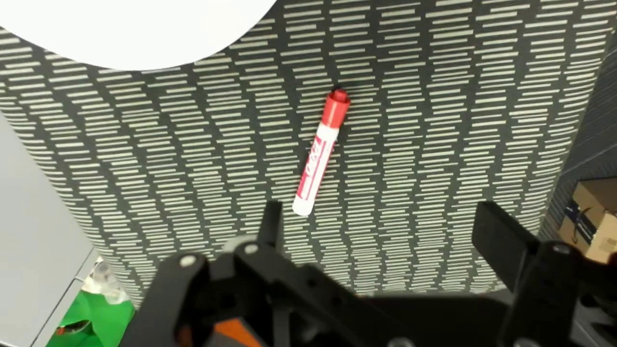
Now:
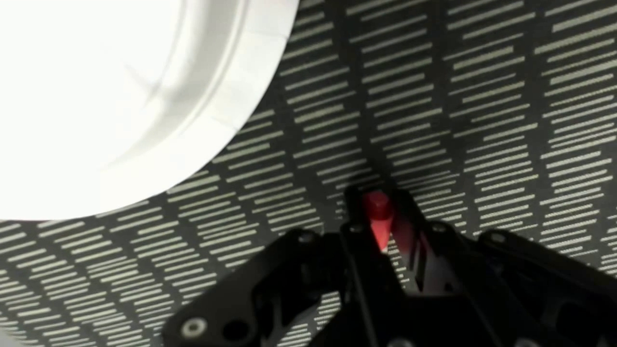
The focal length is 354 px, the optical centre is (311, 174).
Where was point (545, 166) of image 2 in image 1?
[429, 93]
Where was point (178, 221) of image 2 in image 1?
[196, 87]
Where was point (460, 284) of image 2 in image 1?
on the gripper
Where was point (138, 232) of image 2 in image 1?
[166, 90]
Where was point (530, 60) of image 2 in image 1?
[423, 20]
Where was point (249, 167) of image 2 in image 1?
[252, 55]
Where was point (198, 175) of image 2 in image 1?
[218, 55]
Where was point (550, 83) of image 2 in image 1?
[433, 36]
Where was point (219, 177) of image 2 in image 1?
[231, 59]
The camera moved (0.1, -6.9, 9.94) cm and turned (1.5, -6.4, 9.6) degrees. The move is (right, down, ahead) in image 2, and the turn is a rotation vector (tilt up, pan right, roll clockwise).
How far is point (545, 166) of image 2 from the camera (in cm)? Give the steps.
In image 1: (429, 93)
Lens distortion: small
With the camera's turn undone = (429, 93) rotated by (-1.5, 6.4, -9.6) degrees = (458, 77)
Parallax in y = 77 - 166 = -89 px
Pixels from centre = 77 - 174 = -97 px
Depth = (focal length · move down - pixels from centre · move ahead) / parallax = (354 · (-6.9) - (-97) · 9.94) / (-89) = (-2442.6 - (-964.18)) / (-89) = -1478.42 / (-89) = 16.6 cm
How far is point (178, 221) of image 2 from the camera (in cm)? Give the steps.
In image 1: (196, 87)
Lens distortion: small
With the camera's turn undone = (196, 87) rotated by (-1.5, 6.4, -9.6) degrees = (227, 116)
Parallax in y = 116 - 221 = -105 px
Pixels from centre = 116 - 174 = -58 px
Depth = (focal length · move down - pixels from centre · move ahead) / parallax = (354 · (-6.9) - (-58) · 9.94) / (-105) = (-2442.6 - (-576.52)) / (-105) = -1866.08 / (-105) = 17.8 cm
